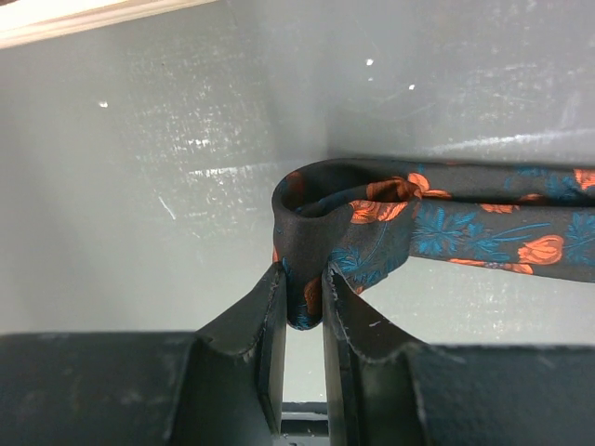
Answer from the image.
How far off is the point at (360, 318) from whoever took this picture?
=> about 3.5 in
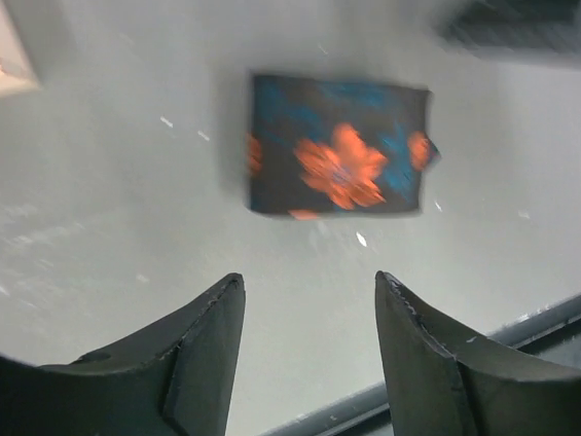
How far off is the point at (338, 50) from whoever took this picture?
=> about 9.6 in
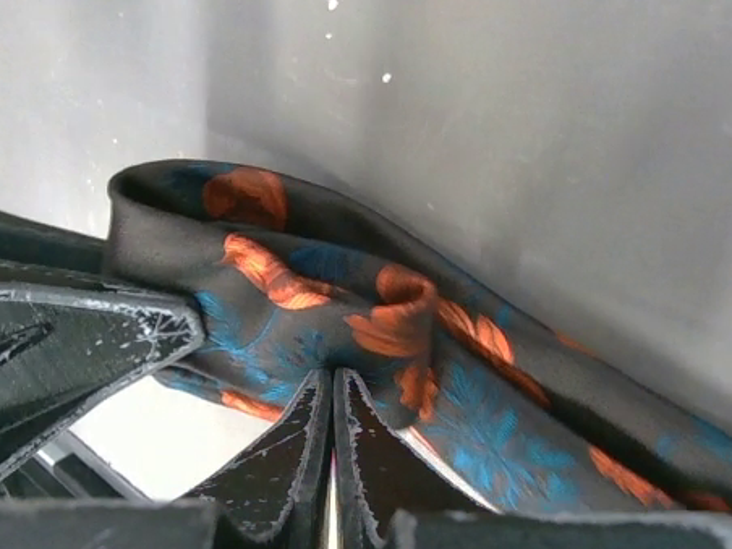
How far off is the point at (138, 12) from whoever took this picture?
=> about 7.1 in
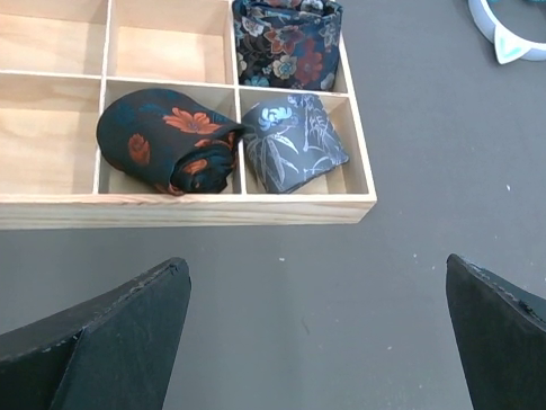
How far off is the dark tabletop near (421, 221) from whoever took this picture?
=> about 16.9 in
